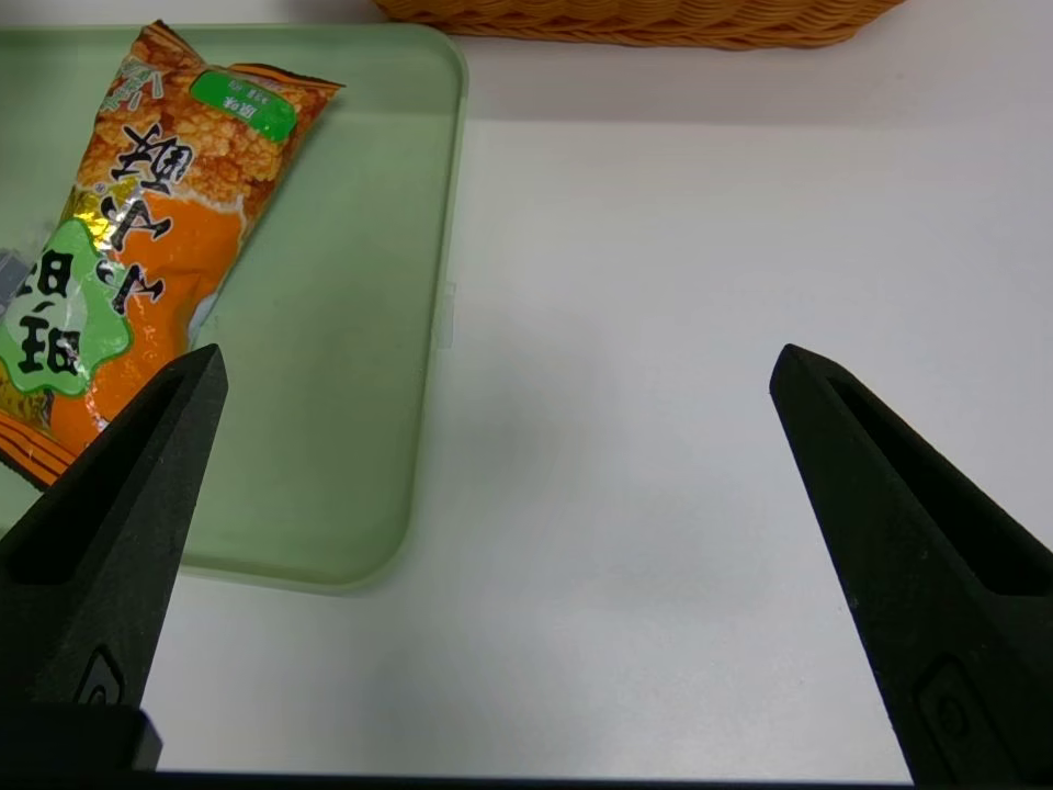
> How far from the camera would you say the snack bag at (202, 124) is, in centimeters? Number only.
29.4
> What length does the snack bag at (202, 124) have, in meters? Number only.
0.201
